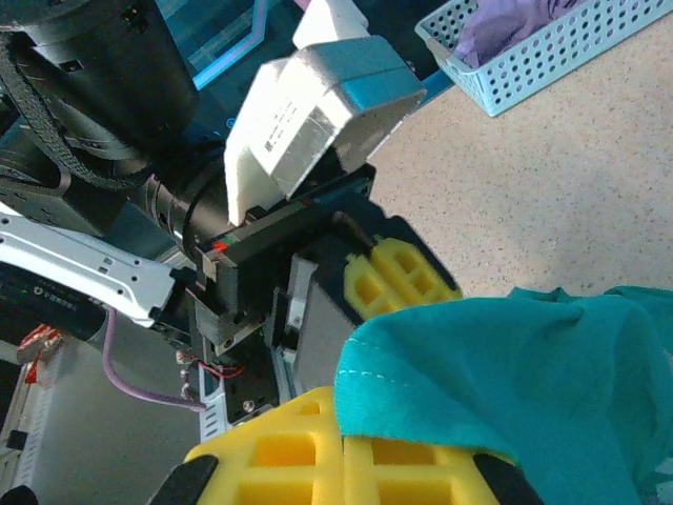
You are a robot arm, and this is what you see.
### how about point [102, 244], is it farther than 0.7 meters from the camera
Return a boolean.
false

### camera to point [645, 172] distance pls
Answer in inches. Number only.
16.1

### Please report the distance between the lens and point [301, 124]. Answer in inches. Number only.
4.7

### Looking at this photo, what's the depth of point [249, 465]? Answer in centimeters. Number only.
6.3

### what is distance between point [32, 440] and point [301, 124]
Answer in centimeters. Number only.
81.9

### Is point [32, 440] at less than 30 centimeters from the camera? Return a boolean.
false

